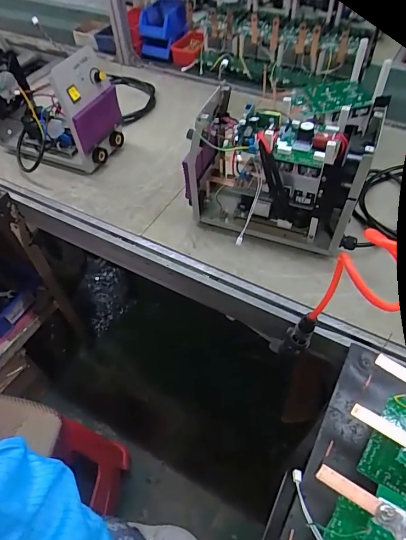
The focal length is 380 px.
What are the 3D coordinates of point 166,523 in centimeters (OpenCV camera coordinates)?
(-10.1, 70.7, 105.8)

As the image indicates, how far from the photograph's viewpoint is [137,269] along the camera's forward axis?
79.4 centimetres

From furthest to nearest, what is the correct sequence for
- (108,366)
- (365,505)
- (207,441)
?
1. (108,366)
2. (207,441)
3. (365,505)

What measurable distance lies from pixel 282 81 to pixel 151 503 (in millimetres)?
1257

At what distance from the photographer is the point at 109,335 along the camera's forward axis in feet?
4.767

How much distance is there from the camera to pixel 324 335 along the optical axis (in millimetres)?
627

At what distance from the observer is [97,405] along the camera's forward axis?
1.293m

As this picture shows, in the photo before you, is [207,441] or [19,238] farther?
[207,441]

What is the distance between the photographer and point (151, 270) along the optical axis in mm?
769

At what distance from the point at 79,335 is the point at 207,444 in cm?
62.9

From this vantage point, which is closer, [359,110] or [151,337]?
[359,110]

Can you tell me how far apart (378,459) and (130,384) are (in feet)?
3.355

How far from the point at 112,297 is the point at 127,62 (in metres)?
0.833

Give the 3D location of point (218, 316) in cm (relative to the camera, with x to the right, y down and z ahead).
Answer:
(5.9, 17.6, 144.4)

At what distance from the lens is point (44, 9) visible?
4.953ft

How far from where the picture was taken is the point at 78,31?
4.529ft

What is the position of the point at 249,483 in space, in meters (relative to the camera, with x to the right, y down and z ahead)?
(0.137, 0.626, 1.115)

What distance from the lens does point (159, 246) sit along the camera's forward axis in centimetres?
76.7

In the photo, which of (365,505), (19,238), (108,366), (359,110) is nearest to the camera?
(365,505)

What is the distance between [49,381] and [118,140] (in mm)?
810

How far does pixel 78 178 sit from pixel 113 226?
206mm

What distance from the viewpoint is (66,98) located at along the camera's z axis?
2.576ft

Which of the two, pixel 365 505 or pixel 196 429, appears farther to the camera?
pixel 196 429
